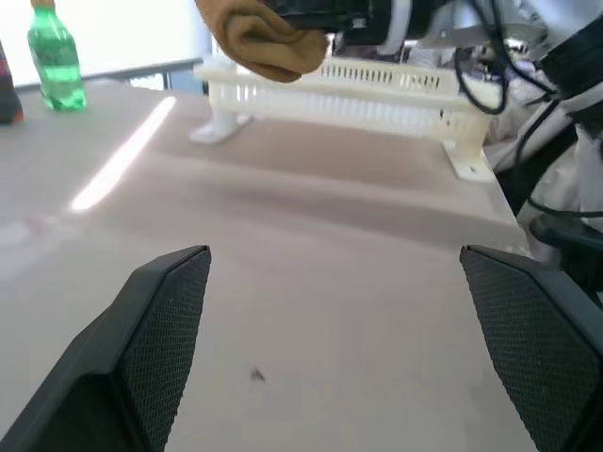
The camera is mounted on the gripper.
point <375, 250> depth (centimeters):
30
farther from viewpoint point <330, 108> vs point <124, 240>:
point <330, 108>
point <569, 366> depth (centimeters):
6
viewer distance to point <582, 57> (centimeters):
26
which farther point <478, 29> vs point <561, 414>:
point <478, 29>
